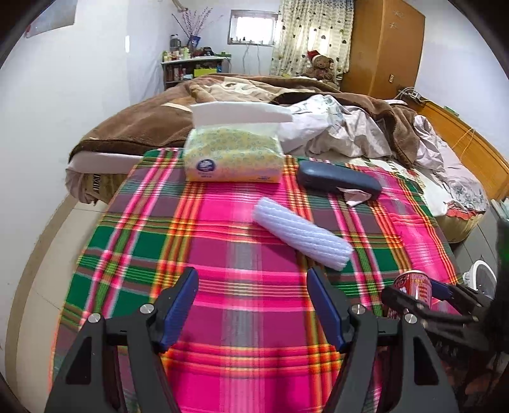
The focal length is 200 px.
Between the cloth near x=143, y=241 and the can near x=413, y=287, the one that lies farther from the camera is the cloth.
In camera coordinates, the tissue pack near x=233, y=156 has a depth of 10 inches.
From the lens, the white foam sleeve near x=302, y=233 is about 8 inches away.
